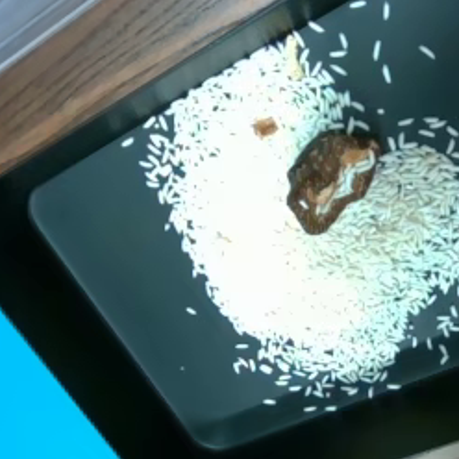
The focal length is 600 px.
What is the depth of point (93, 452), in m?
0.34
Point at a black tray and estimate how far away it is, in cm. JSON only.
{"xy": [221, 454], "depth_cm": 32.6}
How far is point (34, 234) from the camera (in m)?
0.28
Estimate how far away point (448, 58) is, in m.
0.23
